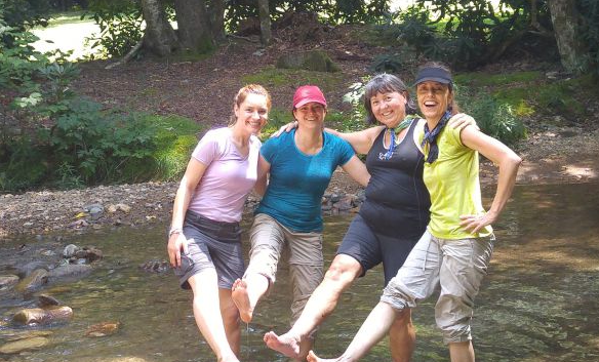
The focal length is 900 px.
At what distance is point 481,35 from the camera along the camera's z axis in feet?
51.2

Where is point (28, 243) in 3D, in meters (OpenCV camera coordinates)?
(-2.89, 0.67, 9.71)

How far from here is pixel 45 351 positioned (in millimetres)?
6385

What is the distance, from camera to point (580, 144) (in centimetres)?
1234

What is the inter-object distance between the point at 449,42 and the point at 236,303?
1127cm

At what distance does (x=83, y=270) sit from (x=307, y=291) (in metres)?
3.68

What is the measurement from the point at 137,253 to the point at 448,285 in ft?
16.7

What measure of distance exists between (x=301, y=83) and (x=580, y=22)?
15.0ft

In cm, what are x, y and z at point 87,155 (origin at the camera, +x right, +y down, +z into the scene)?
(-284, -34, 1221)

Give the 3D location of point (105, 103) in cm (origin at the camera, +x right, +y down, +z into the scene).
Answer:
(-309, -124, 1445)

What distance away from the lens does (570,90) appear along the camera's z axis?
13.8 meters

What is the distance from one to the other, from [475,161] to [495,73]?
10.9m

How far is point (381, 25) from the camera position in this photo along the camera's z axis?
1679 cm

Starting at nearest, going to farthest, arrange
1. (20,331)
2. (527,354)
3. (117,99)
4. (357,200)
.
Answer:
(527,354)
(20,331)
(357,200)
(117,99)

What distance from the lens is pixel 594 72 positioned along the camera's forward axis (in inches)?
536

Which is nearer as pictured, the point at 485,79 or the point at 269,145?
the point at 269,145

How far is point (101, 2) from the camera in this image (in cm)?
1831

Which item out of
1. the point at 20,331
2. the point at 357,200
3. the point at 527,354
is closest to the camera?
the point at 527,354

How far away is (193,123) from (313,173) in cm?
807

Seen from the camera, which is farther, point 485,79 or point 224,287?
point 485,79

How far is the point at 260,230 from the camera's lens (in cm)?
541

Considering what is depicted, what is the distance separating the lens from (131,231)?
10.1 meters

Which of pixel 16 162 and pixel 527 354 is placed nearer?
pixel 527 354
